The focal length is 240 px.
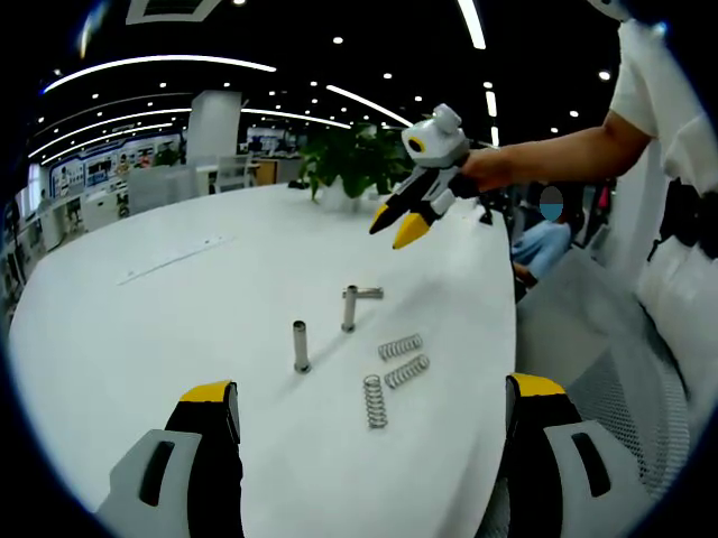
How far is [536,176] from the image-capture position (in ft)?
0.881

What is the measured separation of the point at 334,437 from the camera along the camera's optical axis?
6.32 inches

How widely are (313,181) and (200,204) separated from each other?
473 millimetres

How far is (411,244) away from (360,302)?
28.9 centimetres

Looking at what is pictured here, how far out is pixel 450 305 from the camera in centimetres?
36.4

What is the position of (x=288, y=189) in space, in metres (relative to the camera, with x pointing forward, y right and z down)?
(1.077, -0.391, -0.408)

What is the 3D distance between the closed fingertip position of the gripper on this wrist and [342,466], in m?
0.097

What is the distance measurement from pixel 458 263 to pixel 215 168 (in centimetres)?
308.2

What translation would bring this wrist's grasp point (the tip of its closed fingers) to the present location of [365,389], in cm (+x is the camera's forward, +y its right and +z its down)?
(9.5, -0.6, 5.5)

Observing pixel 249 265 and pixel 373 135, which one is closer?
pixel 249 265

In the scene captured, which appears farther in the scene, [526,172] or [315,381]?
[526,172]

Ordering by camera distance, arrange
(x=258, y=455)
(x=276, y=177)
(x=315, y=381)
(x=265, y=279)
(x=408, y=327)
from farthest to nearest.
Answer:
(x=276, y=177)
(x=265, y=279)
(x=408, y=327)
(x=315, y=381)
(x=258, y=455)

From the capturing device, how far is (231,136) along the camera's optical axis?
13.973ft

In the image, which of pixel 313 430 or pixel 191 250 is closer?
pixel 313 430

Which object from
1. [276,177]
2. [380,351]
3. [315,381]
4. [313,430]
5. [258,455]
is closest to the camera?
[258,455]

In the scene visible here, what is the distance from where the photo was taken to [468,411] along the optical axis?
0.632ft

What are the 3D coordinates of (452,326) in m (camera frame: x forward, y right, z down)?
(0.316, 0.119, 0.076)

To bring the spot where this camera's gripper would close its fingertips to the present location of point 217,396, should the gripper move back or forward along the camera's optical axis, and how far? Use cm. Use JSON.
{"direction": "back", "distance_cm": 3.9}

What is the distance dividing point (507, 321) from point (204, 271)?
20.58 inches

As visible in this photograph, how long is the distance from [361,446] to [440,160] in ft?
1.081

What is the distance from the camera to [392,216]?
0.354m

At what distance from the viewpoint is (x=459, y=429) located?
17.4 cm

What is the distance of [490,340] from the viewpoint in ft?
0.970

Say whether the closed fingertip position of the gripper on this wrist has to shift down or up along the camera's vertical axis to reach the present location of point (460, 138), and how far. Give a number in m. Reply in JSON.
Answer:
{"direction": "up", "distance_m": 0.235}

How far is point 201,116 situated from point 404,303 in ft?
20.033

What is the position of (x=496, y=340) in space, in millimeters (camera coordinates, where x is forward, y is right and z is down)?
(296, 184, 97)

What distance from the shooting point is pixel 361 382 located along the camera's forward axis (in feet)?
0.716
